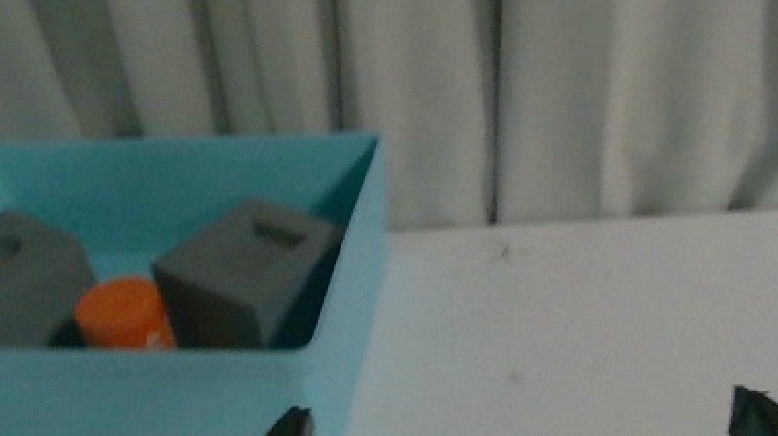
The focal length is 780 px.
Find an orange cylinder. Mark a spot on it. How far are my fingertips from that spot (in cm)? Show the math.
Where the fingertips would meet: at (488, 417), depth ≈ 10.0 cm
Orange cylinder: at (119, 312), depth ≈ 44.3 cm
Forward = object depth - fingertip depth = 44.3 - 10.0 = 34.3 cm
Right of the fingertips ≈ -18.5 cm
Down from the fingertips ≈ 1.7 cm
Total distance = √(forward² + right² + down²) = √(34.3² + (-18.5)² + 1.7²) = 39.0 cm
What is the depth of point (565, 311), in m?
0.535
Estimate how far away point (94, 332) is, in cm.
43.5
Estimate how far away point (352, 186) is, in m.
0.572
